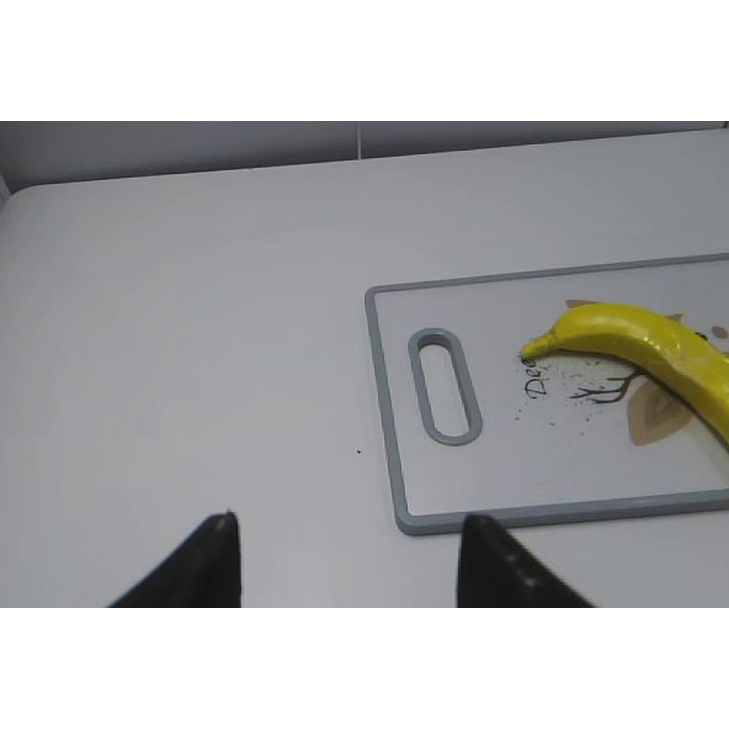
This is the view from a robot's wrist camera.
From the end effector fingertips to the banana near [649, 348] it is 0.371 meters.
